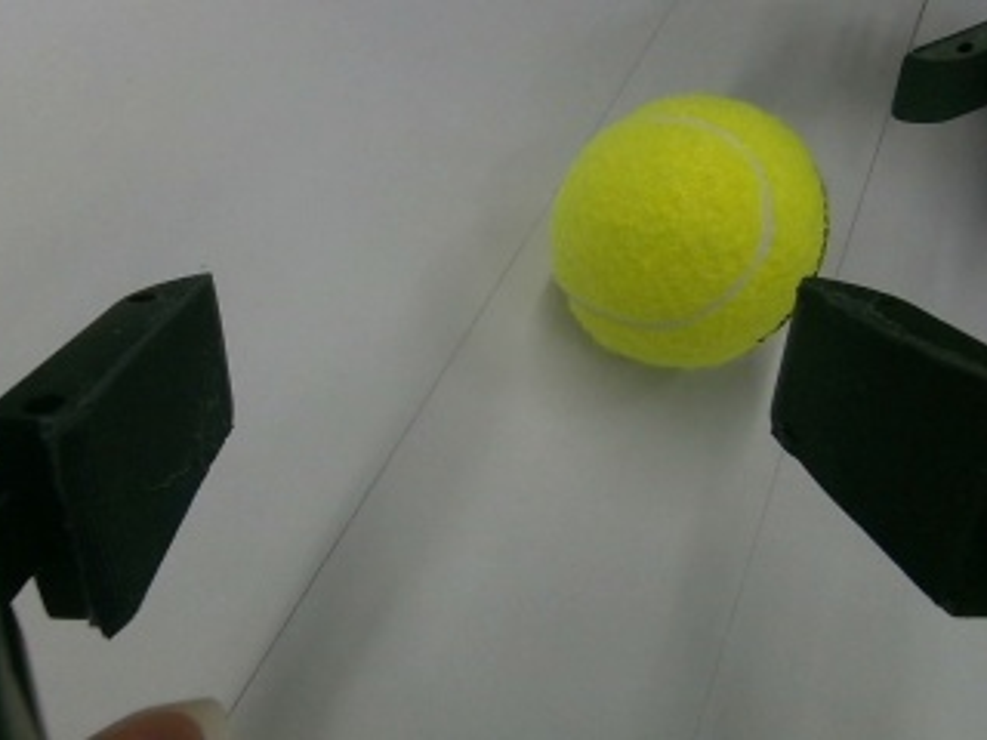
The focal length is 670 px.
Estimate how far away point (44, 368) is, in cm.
7.3
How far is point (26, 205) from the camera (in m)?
0.18
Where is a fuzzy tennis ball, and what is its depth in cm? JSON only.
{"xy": [689, 220], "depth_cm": 14.0}
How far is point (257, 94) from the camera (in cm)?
21.5
